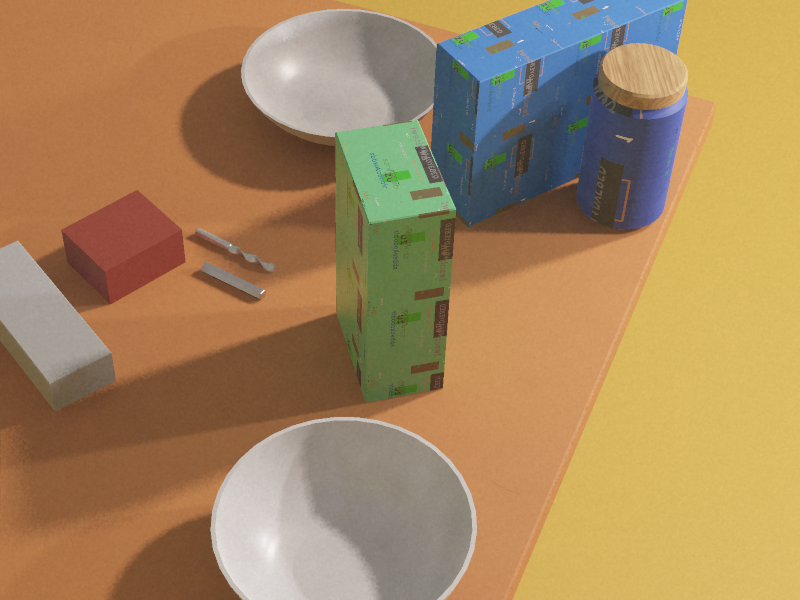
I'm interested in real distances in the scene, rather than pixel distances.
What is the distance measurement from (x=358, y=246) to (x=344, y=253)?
0.202 ft

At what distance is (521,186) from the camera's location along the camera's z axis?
1.236 m

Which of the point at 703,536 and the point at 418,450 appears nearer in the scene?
the point at 418,450

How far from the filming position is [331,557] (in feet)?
3.279

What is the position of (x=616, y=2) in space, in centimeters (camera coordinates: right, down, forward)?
(17.4, -23.9, 119.5)

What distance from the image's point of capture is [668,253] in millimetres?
2243

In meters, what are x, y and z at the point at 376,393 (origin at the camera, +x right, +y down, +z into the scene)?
(-0.017, 0.069, 1.092)

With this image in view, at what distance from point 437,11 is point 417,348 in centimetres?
167.7

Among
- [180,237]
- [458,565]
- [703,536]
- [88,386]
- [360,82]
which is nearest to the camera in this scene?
[458,565]

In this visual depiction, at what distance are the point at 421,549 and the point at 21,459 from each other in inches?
11.54

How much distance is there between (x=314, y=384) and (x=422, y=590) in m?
0.202

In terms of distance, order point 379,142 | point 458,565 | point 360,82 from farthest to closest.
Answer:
point 360,82 → point 379,142 → point 458,565

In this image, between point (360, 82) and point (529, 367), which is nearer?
point (529, 367)

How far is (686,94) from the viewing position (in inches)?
45.67

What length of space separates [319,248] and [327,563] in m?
0.305

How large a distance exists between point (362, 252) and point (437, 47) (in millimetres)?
228

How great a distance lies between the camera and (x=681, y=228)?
228.1 centimetres

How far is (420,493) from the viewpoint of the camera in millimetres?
1012

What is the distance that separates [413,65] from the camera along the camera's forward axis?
1342mm

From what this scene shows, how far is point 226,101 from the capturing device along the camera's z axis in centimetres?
133.4

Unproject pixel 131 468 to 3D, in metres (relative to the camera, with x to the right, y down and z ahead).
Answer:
(-0.190, 0.119, 1.051)

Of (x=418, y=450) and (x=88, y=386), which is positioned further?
(x=88, y=386)

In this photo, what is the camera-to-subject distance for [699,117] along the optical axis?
1.336 meters
